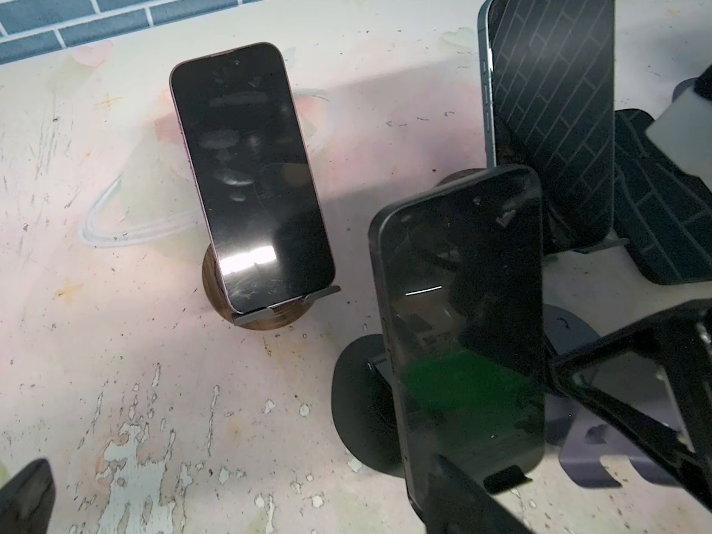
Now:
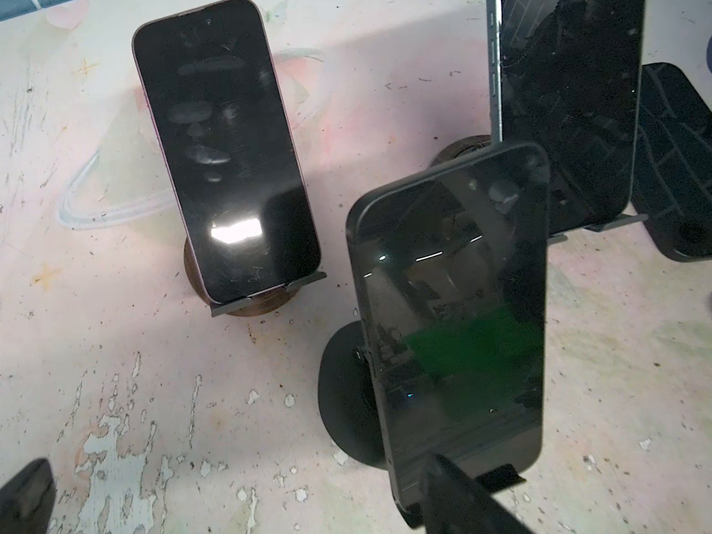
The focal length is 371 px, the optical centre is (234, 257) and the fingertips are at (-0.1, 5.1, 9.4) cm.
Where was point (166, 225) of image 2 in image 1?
[185, 244]
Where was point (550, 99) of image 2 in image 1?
[536, 138]
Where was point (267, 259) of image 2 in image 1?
[286, 273]
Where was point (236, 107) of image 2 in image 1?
[260, 136]
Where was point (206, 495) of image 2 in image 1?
[225, 501]
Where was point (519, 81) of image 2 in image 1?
[507, 121]
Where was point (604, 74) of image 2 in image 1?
[582, 118]
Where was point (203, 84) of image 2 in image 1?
[231, 115]
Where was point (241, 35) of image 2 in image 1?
[265, 74]
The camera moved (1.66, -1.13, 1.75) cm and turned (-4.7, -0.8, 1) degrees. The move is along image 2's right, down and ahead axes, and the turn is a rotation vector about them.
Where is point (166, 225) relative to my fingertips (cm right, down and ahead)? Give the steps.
Same point in image 1: (185, 244)
Lens distortion: small
Corrected for the turn = (185, 244) rotated by (4.7, 0.8, -1) degrees = (189, 214)
Parallax in x = 189 - 166 = 23 px
Pixels from centre = 189 - 234 = -45 px
Depth = (focal length × move right - pixels from centre × move ahead) / parallax = (371 × 1.66 - (-45) × 1.75) / 23 = (615.86 - (-78.75)) / 23 = 694.61 / 23 = 30.2 cm
Right of the camera ≈ -5.5 cm
Down from the camera ≈ -2.4 cm
Offset = (right, down, depth) - fingertips = (-5.5, -2.4, 30.2) - (-0.1, 5.1, 9.4) = (-5.4, -7.5, 20.8) cm
Between the fingers? no
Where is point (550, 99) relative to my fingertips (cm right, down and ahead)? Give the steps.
Same point in image 1: (536, 138)
Lens distortion: small
Corrected for the turn = (536, 138) rotated by (4.7, 0.8, -1) degrees = (552, 96)
Parallax in y = 96 - 99 = -3 px, too small to triangulate
Estimated depth ≈ 18.8 cm
Right of the camera ≈ 16.1 cm
Down from the camera ≈ -7.5 cm
Offset = (right, down, depth) - fingertips = (16.1, -7.5, 18.8) - (-0.1, 5.1, 9.4) = (16.2, -12.6, 9.4) cm
Between the fingers? no
